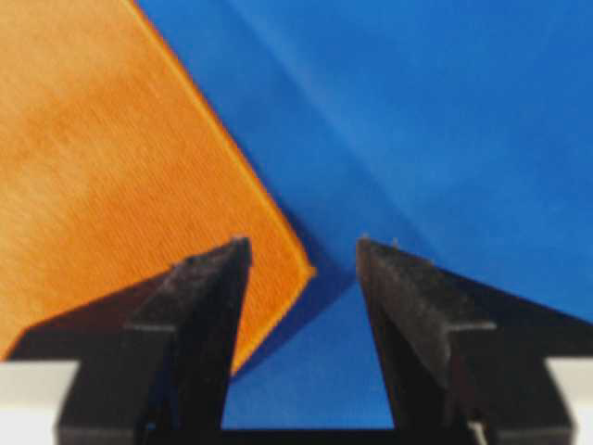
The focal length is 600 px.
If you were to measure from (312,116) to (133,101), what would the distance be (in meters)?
0.08

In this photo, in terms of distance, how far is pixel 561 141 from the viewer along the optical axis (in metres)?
0.25

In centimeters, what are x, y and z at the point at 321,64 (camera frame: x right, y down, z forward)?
(1.3, -7.6, 27.4)

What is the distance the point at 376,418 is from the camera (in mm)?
226

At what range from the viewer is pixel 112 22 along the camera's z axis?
11.25 inches

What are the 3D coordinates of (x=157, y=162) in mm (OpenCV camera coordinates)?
(-59, -30, 262)

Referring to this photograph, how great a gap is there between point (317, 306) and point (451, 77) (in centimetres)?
11.9

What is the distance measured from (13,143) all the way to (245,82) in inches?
4.22

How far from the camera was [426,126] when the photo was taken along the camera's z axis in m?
0.26

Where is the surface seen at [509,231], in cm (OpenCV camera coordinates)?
(8.7, 0.0, 24.3)

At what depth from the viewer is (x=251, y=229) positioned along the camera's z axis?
0.25m

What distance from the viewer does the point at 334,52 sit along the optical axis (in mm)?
275

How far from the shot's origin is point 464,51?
0.27 metres

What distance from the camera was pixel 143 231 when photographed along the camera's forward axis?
0.828 ft

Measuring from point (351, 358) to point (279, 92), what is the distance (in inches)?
4.78

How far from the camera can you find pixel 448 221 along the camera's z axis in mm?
246

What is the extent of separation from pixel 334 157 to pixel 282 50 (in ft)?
0.20

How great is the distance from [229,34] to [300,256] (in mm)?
115
